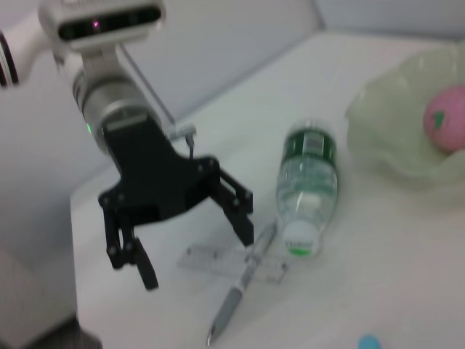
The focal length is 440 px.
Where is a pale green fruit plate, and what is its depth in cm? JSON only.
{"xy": [386, 134], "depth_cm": 45.4}
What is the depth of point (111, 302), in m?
0.502
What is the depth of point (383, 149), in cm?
42.7
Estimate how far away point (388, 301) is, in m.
0.338
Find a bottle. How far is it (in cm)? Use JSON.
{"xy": [307, 179], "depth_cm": 42.1}
